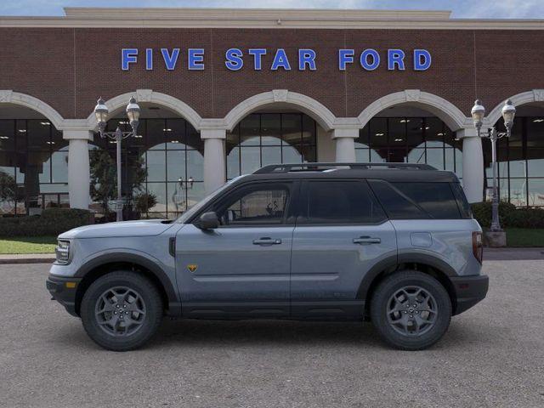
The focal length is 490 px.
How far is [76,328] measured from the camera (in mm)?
6340

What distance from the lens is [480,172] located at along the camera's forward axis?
23953 millimetres

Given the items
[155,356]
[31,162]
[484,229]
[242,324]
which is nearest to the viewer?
[155,356]

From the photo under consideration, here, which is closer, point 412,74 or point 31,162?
point 412,74

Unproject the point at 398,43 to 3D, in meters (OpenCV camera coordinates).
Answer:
(6.14, -7.80, 23.84)

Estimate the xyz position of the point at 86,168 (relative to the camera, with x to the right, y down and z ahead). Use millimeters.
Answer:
(-8792, -1670, 23188)

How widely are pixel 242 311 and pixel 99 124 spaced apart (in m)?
13.9

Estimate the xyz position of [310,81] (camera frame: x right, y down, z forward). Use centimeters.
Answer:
(186, -590, 2355)

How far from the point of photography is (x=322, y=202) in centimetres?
540

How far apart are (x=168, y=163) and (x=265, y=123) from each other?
248 inches

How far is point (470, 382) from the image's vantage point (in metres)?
4.30

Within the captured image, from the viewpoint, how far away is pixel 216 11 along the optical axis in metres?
28.2

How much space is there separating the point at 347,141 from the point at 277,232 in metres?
19.0

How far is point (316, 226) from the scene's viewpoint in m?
5.30

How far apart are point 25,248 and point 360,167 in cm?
1510

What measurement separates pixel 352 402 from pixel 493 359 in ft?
6.49

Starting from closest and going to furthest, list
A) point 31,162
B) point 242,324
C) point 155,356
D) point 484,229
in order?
1. point 155,356
2. point 242,324
3. point 484,229
4. point 31,162

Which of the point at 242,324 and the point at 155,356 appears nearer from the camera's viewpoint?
the point at 155,356

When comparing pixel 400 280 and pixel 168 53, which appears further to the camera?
pixel 168 53

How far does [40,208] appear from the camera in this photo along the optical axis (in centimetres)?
2959

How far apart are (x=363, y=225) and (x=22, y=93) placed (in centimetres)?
2208

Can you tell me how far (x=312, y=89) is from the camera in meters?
23.5

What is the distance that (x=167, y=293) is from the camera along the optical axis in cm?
521
